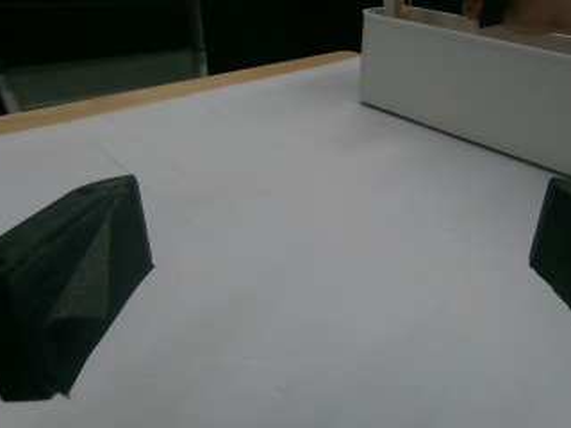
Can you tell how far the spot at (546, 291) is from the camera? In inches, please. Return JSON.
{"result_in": 8.3}

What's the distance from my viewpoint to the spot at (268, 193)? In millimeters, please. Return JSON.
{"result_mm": 288}

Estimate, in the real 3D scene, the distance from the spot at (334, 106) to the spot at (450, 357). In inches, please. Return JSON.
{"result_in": 12.8}

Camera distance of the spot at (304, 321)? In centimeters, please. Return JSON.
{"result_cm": 19.3}

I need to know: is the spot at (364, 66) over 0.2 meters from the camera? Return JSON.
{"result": true}

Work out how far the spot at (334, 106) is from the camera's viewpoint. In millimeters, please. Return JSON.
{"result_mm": 439}

